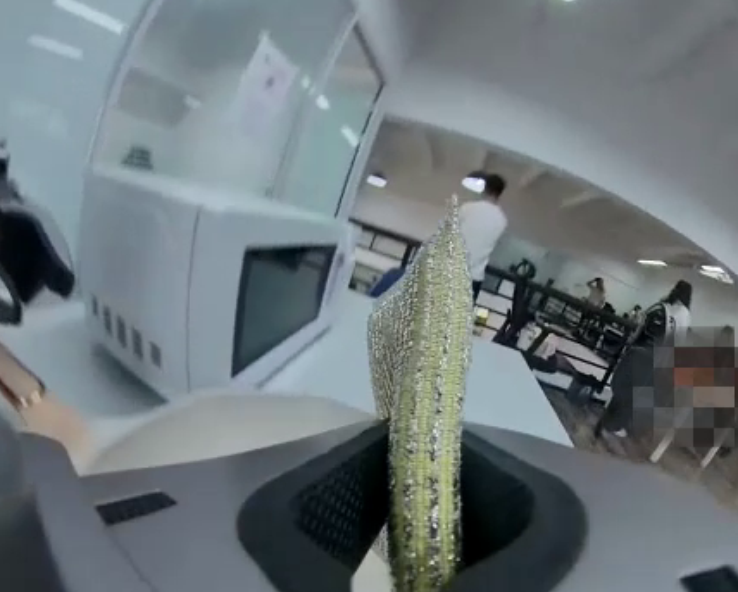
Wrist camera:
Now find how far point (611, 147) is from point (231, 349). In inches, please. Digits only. 119.8
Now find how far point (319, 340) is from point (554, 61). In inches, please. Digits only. 120.0
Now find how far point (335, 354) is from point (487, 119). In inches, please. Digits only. 97.7
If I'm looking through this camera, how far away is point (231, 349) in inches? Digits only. 11.7
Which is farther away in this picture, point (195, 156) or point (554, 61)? point (554, 61)
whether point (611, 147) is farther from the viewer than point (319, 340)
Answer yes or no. yes
